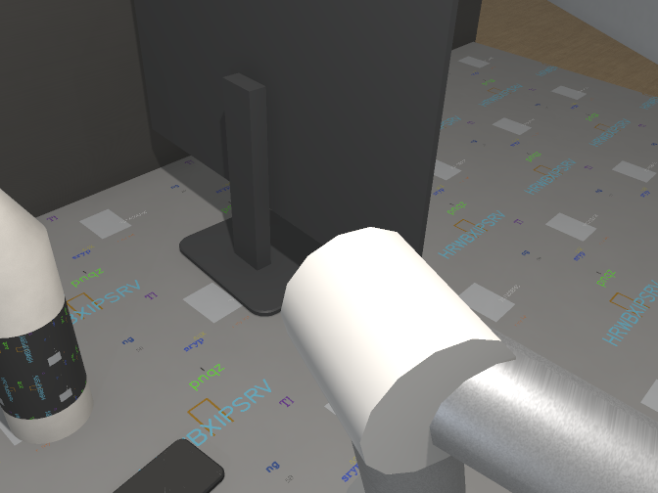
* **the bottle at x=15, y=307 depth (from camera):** 59.1 cm
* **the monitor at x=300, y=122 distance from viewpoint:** 76.3 cm
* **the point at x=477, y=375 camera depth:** 29.8 cm
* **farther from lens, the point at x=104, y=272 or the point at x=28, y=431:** The point at x=104, y=272
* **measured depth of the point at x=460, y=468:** 39.3 cm
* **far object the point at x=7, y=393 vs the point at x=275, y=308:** The point at x=275, y=308
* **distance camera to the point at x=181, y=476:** 65.9 cm
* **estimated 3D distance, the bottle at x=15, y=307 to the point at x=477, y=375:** 45.6 cm
